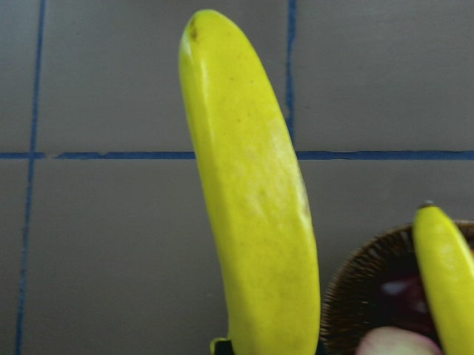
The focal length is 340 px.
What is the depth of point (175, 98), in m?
0.462
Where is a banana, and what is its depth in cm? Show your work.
Pixel: (254, 188)
Edges: (204, 192), (300, 174)
Span in pixels = sqrt((300 - 204)^2 + (192 - 174)^2) = 98 px
Physical span: about 3.6 cm
Distance = focal length * physical span / span in pixels = 340 * 3.6 / 98 = 12.5 cm
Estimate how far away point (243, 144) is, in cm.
12.1
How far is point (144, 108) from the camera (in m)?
0.476
